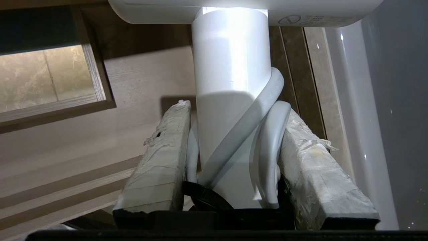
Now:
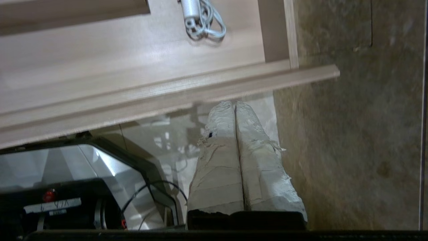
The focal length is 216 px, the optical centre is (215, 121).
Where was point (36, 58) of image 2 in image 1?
[14, 153]
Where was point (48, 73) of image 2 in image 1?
[25, 164]
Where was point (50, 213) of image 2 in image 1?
out of view
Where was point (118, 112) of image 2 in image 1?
[96, 200]
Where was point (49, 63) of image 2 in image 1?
[26, 155]
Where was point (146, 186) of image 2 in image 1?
out of view
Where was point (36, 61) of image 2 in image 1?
[14, 155]
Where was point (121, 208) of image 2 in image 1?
out of view
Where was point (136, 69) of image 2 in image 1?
[106, 151]
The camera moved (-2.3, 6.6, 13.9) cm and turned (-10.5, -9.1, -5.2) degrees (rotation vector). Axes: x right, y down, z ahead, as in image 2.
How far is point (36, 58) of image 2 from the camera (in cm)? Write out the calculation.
Match in image 1: (14, 153)
Lens distortion: small
With the camera's turn undone = (14, 153) rotated by (10.5, 9.1, 5.2) degrees = (70, 97)
Parallax in y = 97 − 58 = 39 px
Pixels from centre = 97 − 121 = -24 px
Depth = (focal length × move down − pixels from centre × move ahead) / parallax = (216 × 6.6 − (-24) × 13.9) / 39 = (1425.6 − (-333.6)) / 39 = 1759.2 / 39 = 45.1 cm
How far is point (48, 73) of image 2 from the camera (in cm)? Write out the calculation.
Match in image 1: (25, 164)
Lens distortion: small
With the camera's turn undone = (25, 164) rotated by (10.5, 9.1, 5.2) degrees = (79, 108)
Parallax in y = 108 − 73 = 35 px
Pixels from centre = 108 − 121 = -13 px
Depth = (focal length × move down − pixels from centre × move ahead) / parallax = (216 × 6.6 − (-13) × 13.9) / 35 = (1425.6 − (-180.7)) / 35 = 1606.3 / 35 = 45.9 cm
